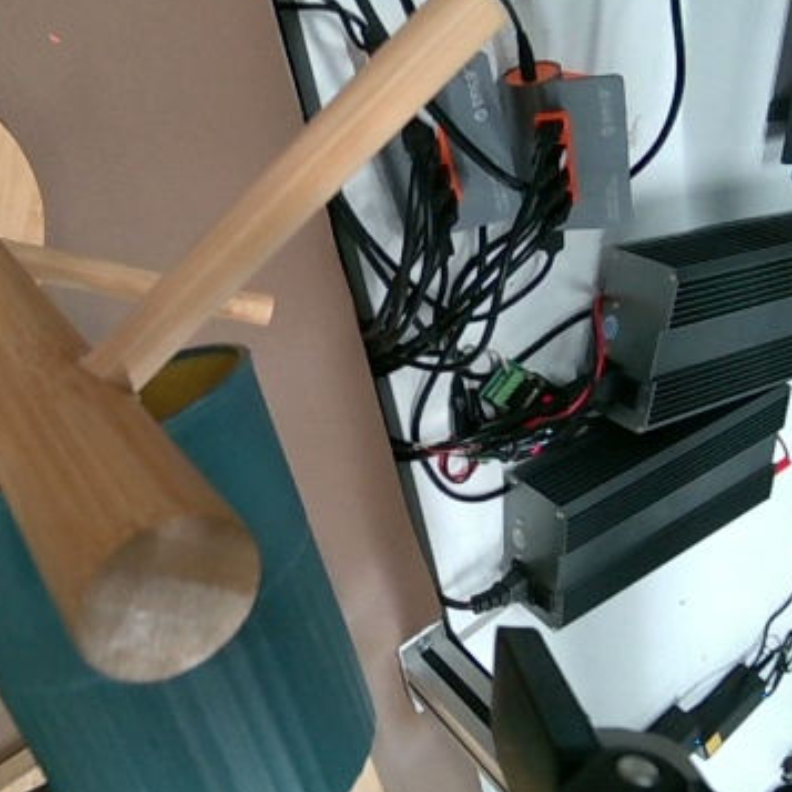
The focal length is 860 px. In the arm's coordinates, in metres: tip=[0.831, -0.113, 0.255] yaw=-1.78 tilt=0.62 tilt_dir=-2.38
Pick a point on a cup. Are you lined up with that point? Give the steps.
Cup: pixel (200, 773)
Spot straight below the gripper: (239, 676)
Gap right in the picture ≈ -0.011 m
Gap up in the picture ≈ -0.018 m
Picture right, in the arm's axes = (cos(yaw), sin(yaw)) = (cos(-1.78), sin(-1.78)) = (-0.208, -0.978)
Picture up, in the arm's axes = (-sin(yaw), cos(yaw)) = (0.978, -0.208)
Move = gap right · picture right + gap up · picture up = -0.011 · (-0.208, -0.978) + (-0.018) · (0.978, -0.208) = (-0.015, 0.015) m
Goal = tip + move = (0.831, -0.113) + (-0.015, 0.015) = (0.816, -0.098) m
Length of the move = √((-0.015)² + 0.015²) = 0.021 m
Lined up (within 0.02 m)? 0.021 ≥ 0.02, so no
